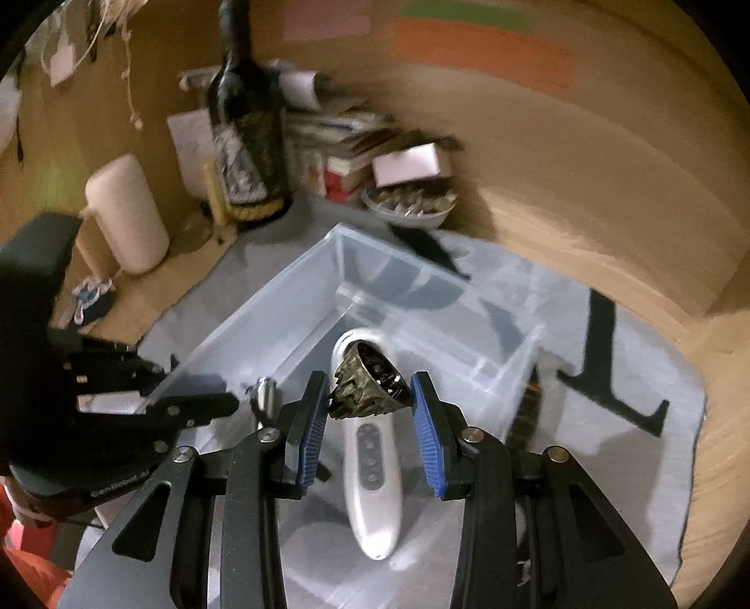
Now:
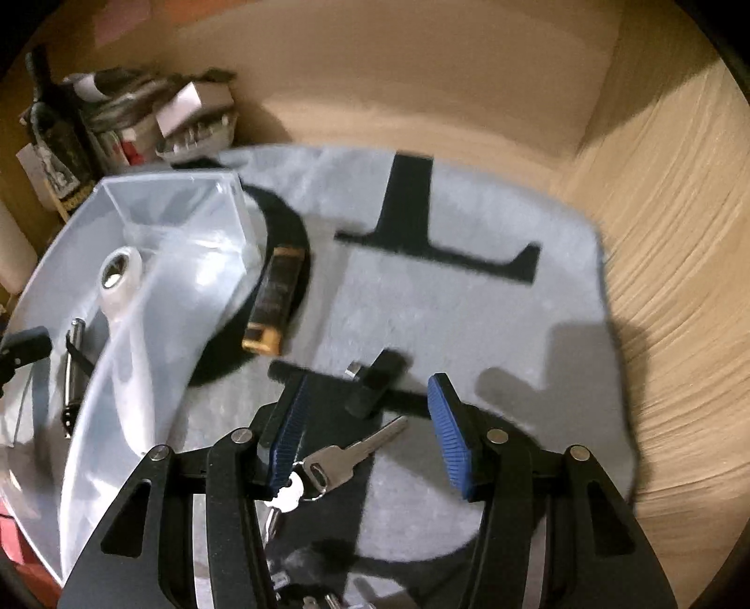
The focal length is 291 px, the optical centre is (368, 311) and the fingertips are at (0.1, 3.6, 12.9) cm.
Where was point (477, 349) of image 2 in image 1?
[623, 485]
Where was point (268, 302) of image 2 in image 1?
[518, 434]
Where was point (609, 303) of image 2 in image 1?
[696, 454]
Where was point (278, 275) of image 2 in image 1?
[526, 409]
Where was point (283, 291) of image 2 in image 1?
[529, 424]
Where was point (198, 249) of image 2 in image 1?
[442, 352]
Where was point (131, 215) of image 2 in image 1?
[350, 275]
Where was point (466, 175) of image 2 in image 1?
[635, 325]
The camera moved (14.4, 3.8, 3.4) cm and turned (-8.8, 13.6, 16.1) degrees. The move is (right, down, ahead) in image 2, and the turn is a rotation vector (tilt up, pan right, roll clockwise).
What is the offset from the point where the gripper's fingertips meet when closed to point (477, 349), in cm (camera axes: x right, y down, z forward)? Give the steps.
Same point in image 1: (623, 485)
Lens distortion: too large to triangulate
Depth by eye ≈ 17.9 cm
Right of the camera ≈ 7.2 cm
Down from the camera ≈ 2.4 cm
Offset = (right, down, depth) − fingertips = (7.2, 2.4, 17.9) − (0.1, 3.6, 12.9) = (7.1, -1.2, 5.0) cm
Would the fingertips close on that exact spot? no
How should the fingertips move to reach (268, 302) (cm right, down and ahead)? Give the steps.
Same point in image 1: (518, 434)
Lens distortion: too large to triangulate
Depth by eye ≈ 17.9 cm
Right of the camera ≈ -6.4 cm
Down from the camera ≈ -0.6 cm
Offset = (right, down, depth) − fingertips = (-6.4, -0.6, 17.9) − (0.1, 3.6, 12.9) = (-6.5, -4.2, 5.0) cm
Would the fingertips close on that exact spot? no
